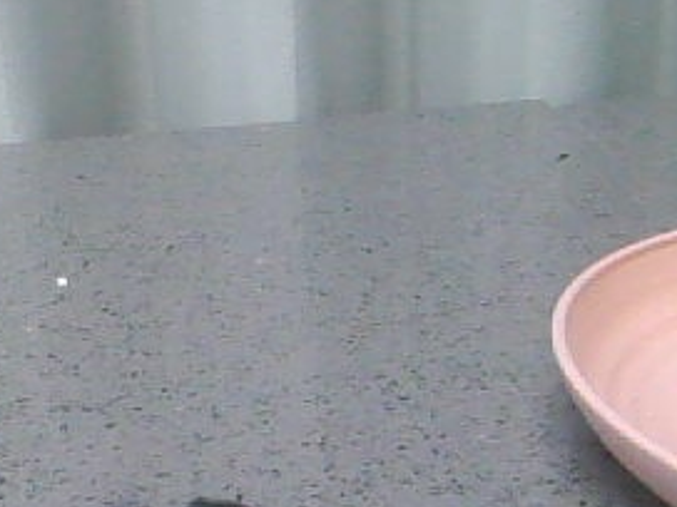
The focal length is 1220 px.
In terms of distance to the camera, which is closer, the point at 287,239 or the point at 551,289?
the point at 551,289

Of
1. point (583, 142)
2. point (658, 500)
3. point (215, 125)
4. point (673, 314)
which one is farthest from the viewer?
point (215, 125)

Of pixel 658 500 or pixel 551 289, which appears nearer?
pixel 658 500

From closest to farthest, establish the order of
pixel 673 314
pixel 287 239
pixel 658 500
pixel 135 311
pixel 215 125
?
pixel 658 500 → pixel 673 314 → pixel 135 311 → pixel 287 239 → pixel 215 125

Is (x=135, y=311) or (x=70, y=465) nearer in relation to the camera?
(x=70, y=465)

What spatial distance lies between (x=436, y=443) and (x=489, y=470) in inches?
0.75

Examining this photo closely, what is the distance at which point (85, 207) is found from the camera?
54.1cm

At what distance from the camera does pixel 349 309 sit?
42.0 cm

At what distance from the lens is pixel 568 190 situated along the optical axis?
54.0 cm

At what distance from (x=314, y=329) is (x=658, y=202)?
0.18 m

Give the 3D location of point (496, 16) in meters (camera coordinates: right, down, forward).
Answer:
(0.080, -0.123, 0.663)

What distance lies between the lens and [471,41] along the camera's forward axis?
0.67m

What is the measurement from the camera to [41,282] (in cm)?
45.3

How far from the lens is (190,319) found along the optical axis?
417mm

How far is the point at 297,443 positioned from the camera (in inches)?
13.12

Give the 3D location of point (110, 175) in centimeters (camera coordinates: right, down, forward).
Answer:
(-11.0, -3.8, 58.7)

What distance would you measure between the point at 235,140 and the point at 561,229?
0.682ft

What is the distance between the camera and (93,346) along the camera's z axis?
396 mm

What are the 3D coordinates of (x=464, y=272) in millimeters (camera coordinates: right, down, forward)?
(45, 7, 453)

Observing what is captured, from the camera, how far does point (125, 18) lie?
0.65m

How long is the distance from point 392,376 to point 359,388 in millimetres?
12

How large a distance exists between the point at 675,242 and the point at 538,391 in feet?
0.22

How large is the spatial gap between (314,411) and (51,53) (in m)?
0.36
